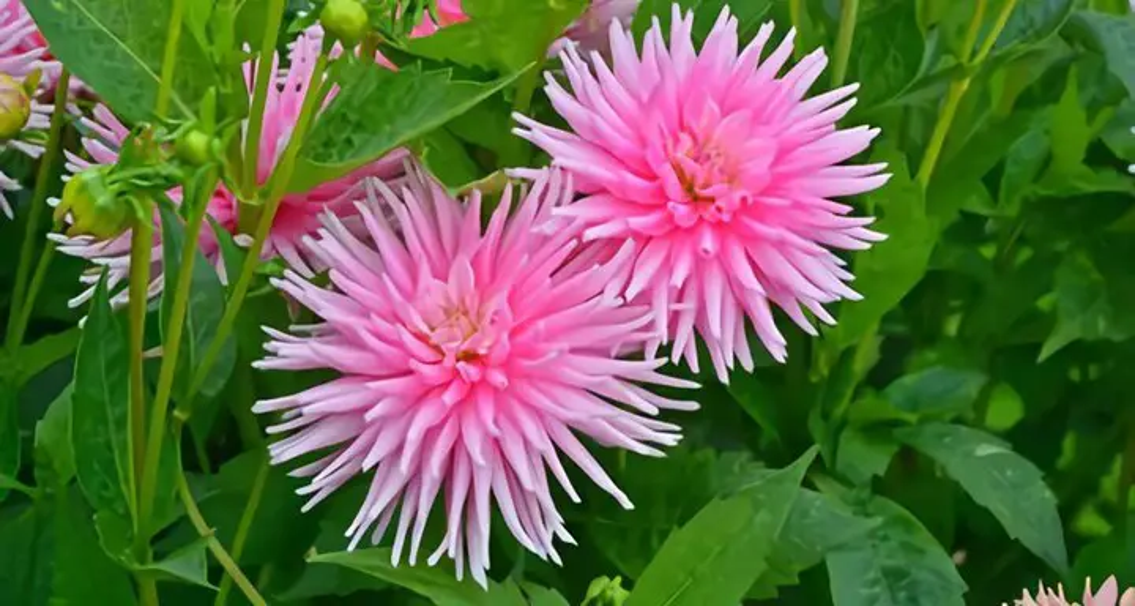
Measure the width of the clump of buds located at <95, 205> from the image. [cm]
2.3 cm
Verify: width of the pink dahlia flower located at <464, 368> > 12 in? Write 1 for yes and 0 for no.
0
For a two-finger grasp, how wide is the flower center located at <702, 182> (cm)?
2.4 cm
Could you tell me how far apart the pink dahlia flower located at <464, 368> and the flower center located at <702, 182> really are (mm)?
99 mm
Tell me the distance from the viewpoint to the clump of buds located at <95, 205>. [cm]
59.3 cm
